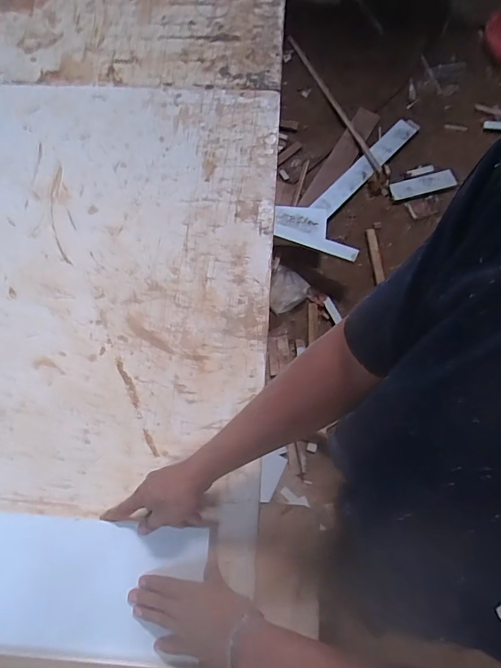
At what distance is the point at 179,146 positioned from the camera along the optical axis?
2.553 feet

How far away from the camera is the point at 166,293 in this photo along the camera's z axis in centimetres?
69.3

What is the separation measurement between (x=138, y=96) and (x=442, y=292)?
74.5cm

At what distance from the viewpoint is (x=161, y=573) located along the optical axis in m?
0.56

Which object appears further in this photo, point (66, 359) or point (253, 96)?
point (253, 96)

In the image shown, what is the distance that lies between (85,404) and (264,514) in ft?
1.04

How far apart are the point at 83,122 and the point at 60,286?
33.8cm

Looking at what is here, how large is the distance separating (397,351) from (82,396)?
49.6cm

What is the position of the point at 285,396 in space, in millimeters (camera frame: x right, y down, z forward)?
(42, 74, 494)

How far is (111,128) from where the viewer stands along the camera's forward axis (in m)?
0.78

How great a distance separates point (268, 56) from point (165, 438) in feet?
2.49

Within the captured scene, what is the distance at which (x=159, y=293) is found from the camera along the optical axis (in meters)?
0.69

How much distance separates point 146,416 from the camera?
2.104ft

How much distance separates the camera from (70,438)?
633mm

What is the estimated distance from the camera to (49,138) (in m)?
0.78

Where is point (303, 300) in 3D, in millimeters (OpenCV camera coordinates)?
(188, -119, 1483)

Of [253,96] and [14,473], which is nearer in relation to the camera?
[14,473]

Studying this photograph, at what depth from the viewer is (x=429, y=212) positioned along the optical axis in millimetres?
1587

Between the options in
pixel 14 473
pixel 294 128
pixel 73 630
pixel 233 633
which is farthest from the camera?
pixel 294 128

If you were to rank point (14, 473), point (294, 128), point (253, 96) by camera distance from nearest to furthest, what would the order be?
point (14, 473) → point (253, 96) → point (294, 128)

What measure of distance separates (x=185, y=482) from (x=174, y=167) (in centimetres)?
54.8

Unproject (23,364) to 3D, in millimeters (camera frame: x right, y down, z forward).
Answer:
(-363, 49, 667)

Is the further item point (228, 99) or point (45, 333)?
point (228, 99)
